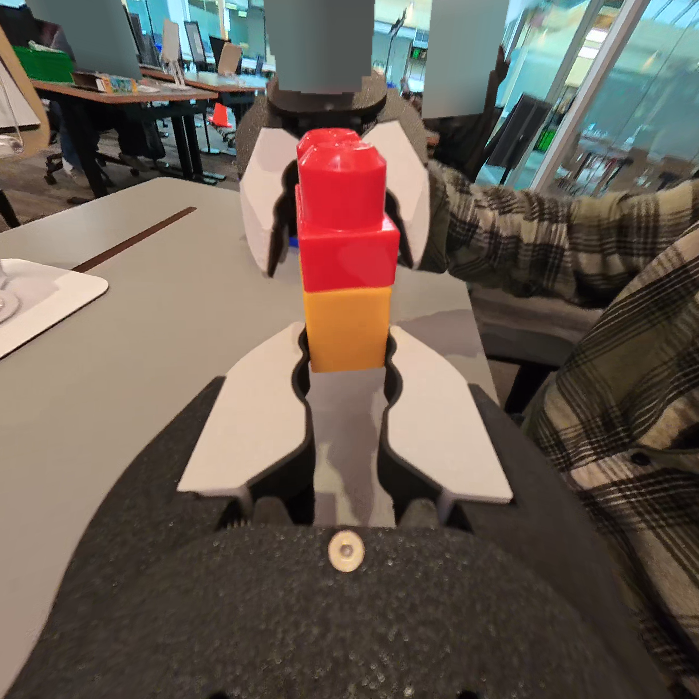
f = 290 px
Looking at this photo, what's the depth of the surface at (31,180), in centimeters? Answer: approx. 234.5 cm
More than 80 cm between the camera and the surface at (624,336)? (yes/no) Answer: no
The surface at (637,682) from the surface at (85,221), distance, in centimeters? Answer: approx. 74.8 cm
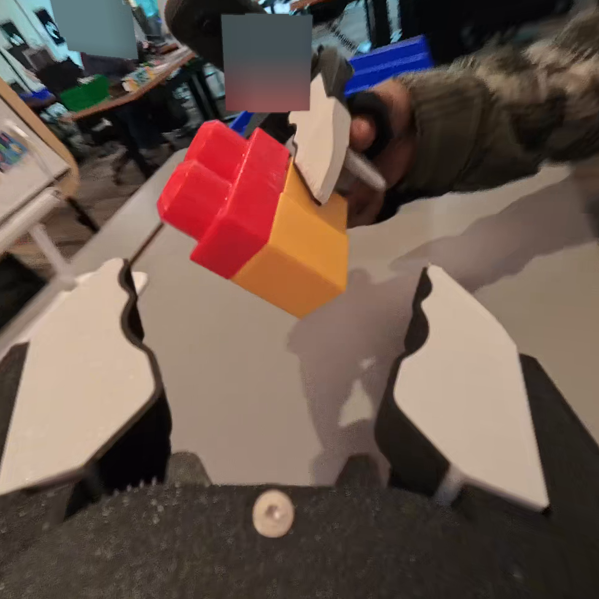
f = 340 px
Looking at this photo, what's the depth of the surface at (517,341), in centimeters? Answer: approx. 28.4 cm
More than 13 cm between the camera and the surface at (582,79)? (yes/no) Answer: yes
The surface at (582,79) from the surface at (372,149), distance, in centimeters? Answer: approx. 19.6 cm
